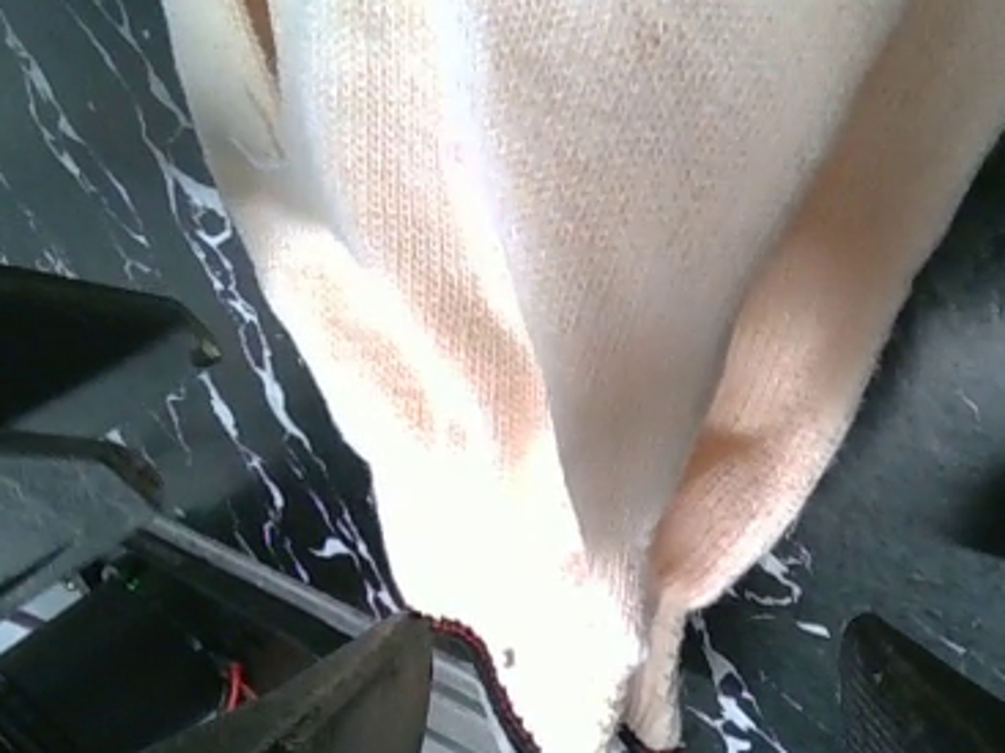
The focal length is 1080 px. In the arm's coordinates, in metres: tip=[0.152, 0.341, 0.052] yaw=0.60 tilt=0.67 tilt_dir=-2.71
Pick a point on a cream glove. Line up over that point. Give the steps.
Cream glove: pixel (587, 225)
Where the gripper would land: (705, 572)
Gap right in the picture ≈ -0.015 m
Gap up in the picture ≈ 0.055 m
Picture right, in the arm's axes = (cos(yaw), sin(yaw)) = (cos(0.60), sin(0.60)) = (0.825, 0.565)
Picture up, in the arm's axes = (-sin(yaw), cos(yaw)) = (-0.565, 0.825)
Move = gap right × picture right + gap up × picture up = -0.015 × (0.825, 0.565) + 0.055 × (-0.565, 0.825) = (-0.043, 0.037) m
New position = tip + move = (0.152, 0.341) + (-0.043, 0.037) = (0.109, 0.378) m
Length of the move = √((-0.043)² + 0.037²) = 0.057 m
Already lined up (within 0.02 m)? 0.057 ≥ 0.02, so no
